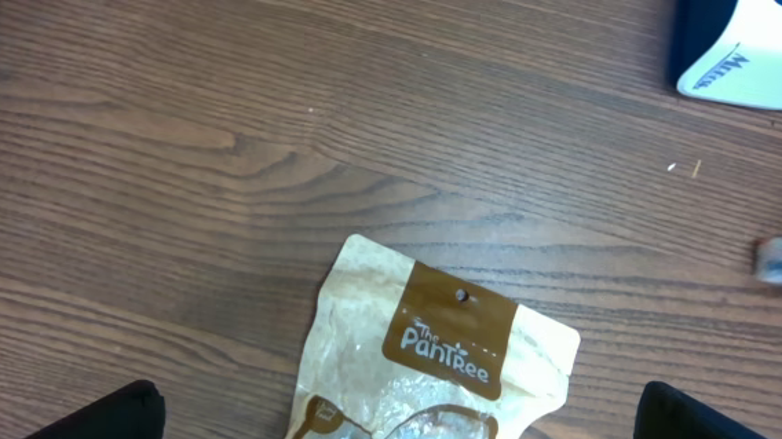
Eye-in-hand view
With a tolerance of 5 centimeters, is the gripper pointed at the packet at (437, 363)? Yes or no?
no
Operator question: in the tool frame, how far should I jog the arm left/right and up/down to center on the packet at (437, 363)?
Right 2.6 centimeters, down 10.6 centimeters.
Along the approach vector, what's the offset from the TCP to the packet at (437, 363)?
Approx. 13.9 centimeters.
